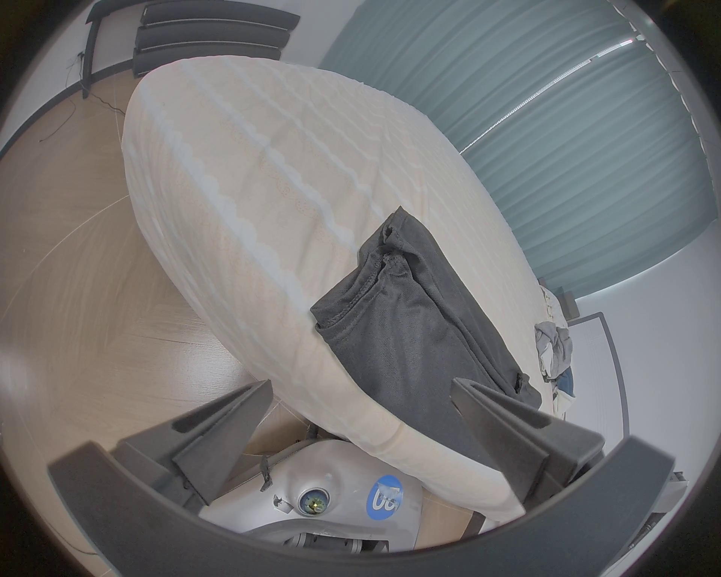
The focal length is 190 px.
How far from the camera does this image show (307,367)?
154mm

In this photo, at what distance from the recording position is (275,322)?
0.476ft

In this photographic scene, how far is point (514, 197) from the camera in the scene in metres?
1.174

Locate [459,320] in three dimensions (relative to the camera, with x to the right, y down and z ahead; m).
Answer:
(0.123, 0.038, 0.224)

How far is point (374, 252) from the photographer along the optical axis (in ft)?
0.622

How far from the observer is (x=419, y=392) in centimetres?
17.4

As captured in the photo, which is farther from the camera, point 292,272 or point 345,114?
point 345,114

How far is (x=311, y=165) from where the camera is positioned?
0.635 feet

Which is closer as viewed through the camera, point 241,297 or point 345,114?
point 241,297

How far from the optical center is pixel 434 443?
0.183 meters

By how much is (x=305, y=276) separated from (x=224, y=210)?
0.087 meters

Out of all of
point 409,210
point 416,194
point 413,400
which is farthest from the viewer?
point 416,194

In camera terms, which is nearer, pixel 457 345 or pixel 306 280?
pixel 306 280

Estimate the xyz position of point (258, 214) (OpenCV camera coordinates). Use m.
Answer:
(-0.084, -0.062, 0.145)

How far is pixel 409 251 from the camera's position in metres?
0.191

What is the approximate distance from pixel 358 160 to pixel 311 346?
0.255m

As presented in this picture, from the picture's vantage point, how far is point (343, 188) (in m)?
0.209

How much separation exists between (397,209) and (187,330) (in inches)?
20.10

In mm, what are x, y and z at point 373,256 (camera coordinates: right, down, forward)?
(13, -32, 187)

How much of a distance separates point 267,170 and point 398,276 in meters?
0.166

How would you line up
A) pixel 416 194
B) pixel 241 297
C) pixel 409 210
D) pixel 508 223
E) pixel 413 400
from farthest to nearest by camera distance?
pixel 508 223, pixel 416 194, pixel 409 210, pixel 413 400, pixel 241 297

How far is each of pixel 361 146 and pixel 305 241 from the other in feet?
0.741

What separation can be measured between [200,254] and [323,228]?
11.3 cm
